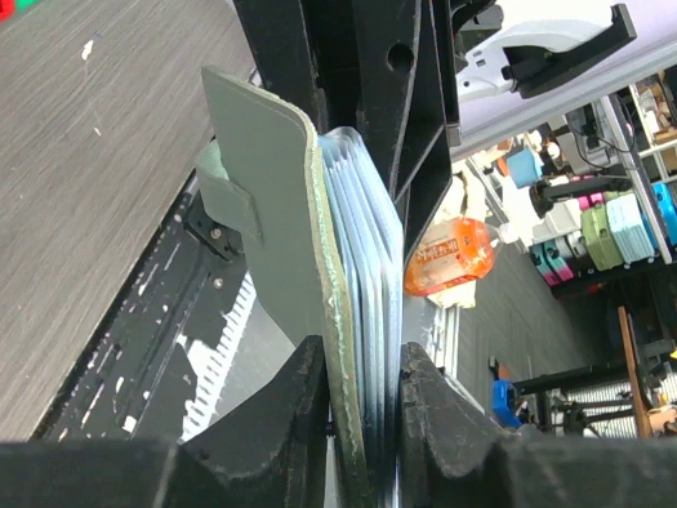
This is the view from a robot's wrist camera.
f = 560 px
The distance between the lens and the spot at pixel (183,371) is 52.4 centimeters.
Measured from the camera, the spot at pixel (1,431) is 39.0 centimeters away.
In the comparison between the spot at pixel (500,374) and the spot at pixel (335,426), the closer to the camera is the spot at pixel (335,426).
